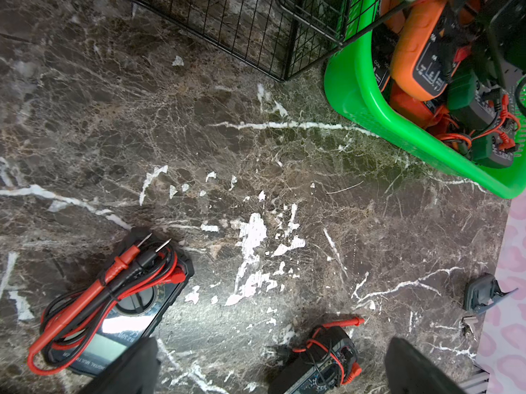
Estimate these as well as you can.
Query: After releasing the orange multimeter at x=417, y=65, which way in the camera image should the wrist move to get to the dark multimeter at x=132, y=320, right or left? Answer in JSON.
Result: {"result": "left"}
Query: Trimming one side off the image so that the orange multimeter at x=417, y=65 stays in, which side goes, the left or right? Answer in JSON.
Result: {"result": "left"}
